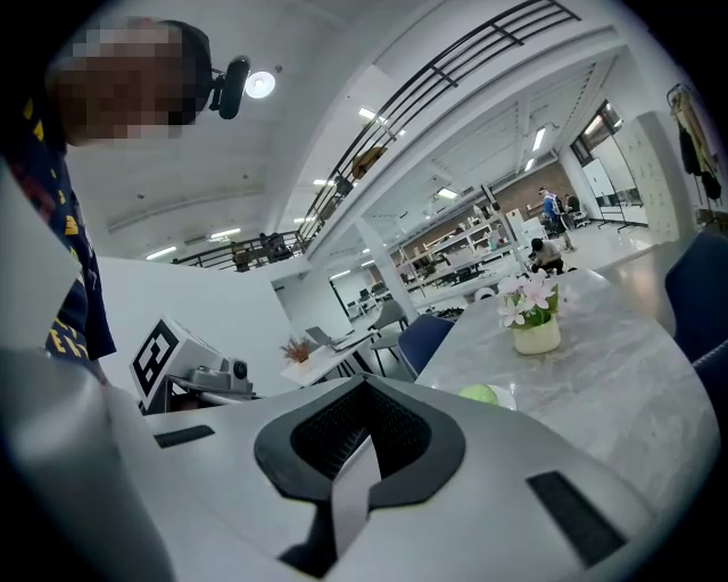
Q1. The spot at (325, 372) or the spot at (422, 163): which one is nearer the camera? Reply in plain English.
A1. The spot at (325, 372) is closest.

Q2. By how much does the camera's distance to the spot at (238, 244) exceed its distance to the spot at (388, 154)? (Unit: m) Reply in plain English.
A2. It's 1.74 meters deeper.

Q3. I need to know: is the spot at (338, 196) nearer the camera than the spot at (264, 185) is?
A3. yes

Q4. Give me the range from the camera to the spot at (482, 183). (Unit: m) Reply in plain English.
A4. 1.72 meters.

